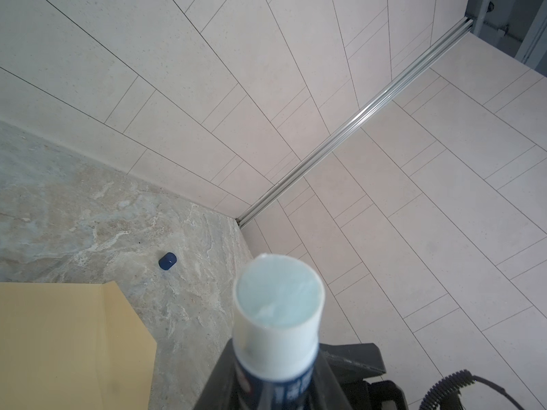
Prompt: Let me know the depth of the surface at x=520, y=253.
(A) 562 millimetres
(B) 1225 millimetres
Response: A

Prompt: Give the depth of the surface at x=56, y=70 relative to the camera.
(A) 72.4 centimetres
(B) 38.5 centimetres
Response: B

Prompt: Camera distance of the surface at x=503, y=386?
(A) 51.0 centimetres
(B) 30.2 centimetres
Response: A

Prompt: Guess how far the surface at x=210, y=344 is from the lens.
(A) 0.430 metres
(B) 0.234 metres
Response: A

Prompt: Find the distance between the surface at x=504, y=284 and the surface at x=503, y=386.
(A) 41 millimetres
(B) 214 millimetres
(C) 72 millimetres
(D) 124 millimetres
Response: B

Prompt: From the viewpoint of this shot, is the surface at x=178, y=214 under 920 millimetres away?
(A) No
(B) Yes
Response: B

